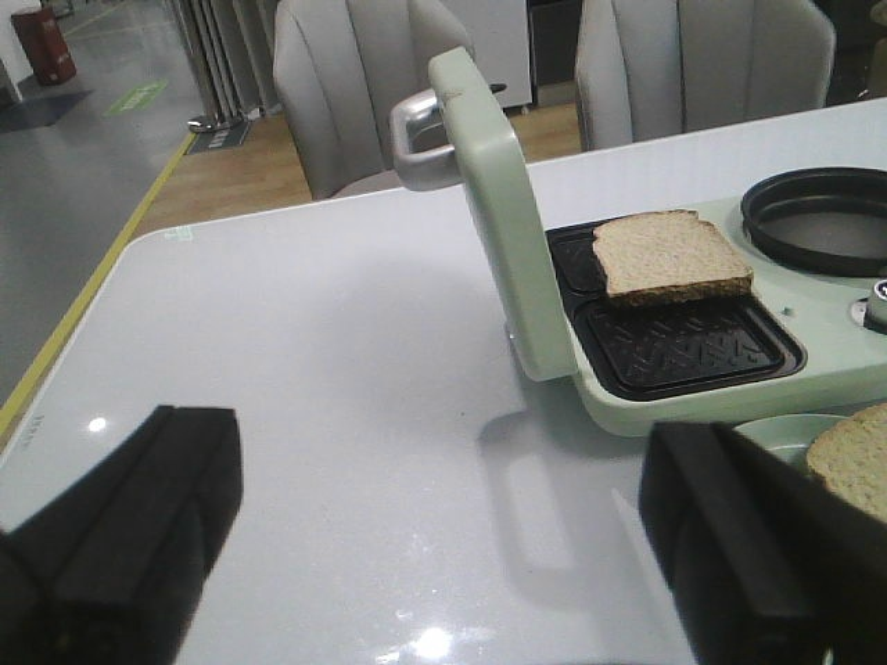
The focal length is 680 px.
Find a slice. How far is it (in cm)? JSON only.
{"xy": [657, 256], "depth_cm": 55.5}
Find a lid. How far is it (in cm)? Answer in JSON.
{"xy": [478, 128], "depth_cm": 37.2}
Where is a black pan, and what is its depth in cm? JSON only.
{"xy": [818, 220], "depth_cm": 59.8}
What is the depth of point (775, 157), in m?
0.85
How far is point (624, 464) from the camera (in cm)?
46.9
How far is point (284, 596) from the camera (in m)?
0.42
